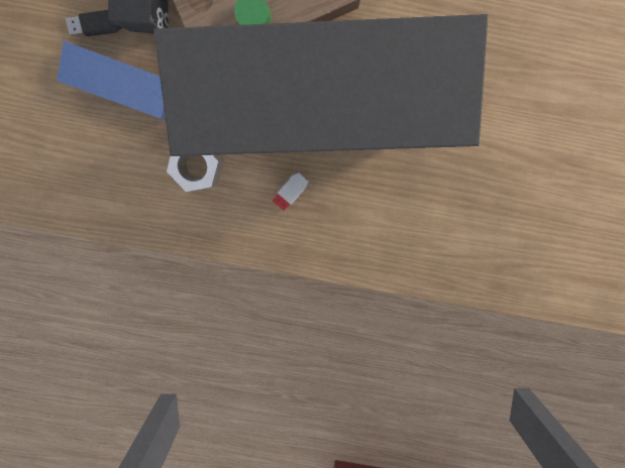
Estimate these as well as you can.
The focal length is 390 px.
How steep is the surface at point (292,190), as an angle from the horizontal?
Approximately 0°
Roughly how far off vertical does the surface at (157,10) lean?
Approximately 0°
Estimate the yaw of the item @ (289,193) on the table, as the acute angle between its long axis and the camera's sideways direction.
Approximately 49°
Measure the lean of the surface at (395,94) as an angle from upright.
Approximately 90°
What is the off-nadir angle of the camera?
Approximately 14°
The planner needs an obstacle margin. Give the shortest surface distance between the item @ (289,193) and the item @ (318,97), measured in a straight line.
Approximately 2 centimeters
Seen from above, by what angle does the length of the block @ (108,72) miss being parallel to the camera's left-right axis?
Approximately 19°
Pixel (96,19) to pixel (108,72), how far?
Approximately 4 centimeters
